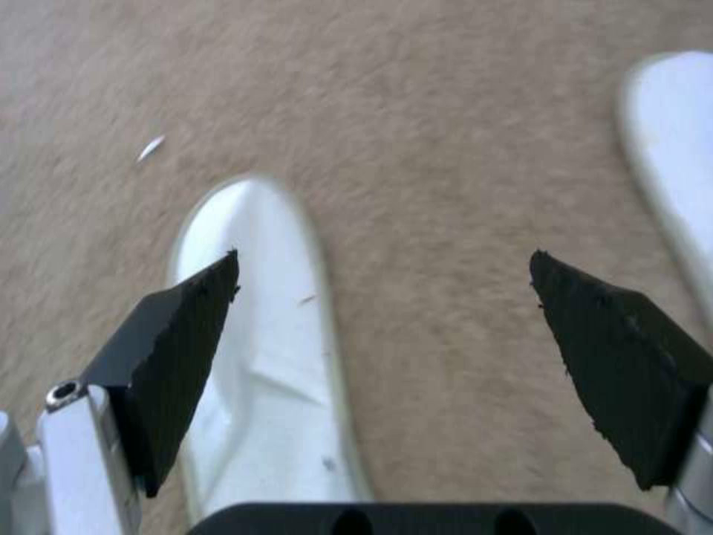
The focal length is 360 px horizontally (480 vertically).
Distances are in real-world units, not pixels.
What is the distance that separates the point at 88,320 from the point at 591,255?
354 mm

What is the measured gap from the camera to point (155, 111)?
1.205 ft

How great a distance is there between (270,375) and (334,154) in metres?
0.165

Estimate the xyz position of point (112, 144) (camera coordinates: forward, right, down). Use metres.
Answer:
(0.349, -0.240, -0.090)

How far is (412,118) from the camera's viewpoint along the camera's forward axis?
1.054ft

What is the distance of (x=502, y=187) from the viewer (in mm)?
275

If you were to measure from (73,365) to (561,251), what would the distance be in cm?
33.7

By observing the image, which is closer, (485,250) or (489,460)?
(489,460)

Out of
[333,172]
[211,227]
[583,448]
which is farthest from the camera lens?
[333,172]

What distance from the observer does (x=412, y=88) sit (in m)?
0.342

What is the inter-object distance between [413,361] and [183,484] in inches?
5.58

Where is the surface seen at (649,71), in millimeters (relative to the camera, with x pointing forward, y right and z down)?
(281, 231, -116)

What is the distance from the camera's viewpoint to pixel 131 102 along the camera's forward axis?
0.379 meters

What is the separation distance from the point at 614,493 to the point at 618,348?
5.29 inches

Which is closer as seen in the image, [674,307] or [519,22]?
[674,307]

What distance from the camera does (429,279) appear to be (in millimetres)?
244

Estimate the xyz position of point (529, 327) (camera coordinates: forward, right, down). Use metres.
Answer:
(0.222, 0.107, 0.028)

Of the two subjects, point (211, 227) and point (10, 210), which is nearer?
point (211, 227)

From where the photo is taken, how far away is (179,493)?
199 mm

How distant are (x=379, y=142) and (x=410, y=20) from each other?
15.7cm

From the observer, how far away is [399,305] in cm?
23.8

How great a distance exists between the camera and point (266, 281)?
21.9 centimetres

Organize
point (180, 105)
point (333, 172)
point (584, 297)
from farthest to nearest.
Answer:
1. point (180, 105)
2. point (333, 172)
3. point (584, 297)
